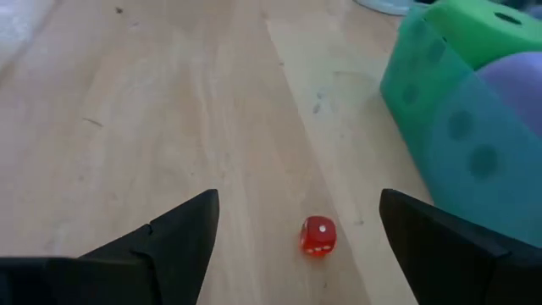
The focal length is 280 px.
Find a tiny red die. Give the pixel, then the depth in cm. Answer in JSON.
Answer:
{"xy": [318, 235], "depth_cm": 12.7}

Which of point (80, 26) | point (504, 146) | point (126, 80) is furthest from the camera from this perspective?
point (80, 26)

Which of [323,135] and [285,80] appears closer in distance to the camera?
[323,135]

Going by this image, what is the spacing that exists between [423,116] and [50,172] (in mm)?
219

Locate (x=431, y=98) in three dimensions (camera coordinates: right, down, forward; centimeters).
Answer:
(10.3, -3.6, 17.7)

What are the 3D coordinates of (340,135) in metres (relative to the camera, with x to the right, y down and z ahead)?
(0.049, -0.014, 0.197)

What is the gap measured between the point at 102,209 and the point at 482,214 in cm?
18.4

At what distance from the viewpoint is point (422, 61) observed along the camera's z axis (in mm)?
187

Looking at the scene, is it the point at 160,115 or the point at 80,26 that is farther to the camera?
the point at 80,26

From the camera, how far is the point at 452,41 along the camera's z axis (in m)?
0.170

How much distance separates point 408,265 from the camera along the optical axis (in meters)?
0.088

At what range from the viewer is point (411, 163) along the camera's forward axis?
192 millimetres

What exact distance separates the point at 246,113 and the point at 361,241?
0.110 meters

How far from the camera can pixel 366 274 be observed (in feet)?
0.430

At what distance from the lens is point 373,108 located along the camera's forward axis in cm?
22.9

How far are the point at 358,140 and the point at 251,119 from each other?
0.078 meters

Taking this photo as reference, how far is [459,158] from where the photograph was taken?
15.2cm

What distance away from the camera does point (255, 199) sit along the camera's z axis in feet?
0.482
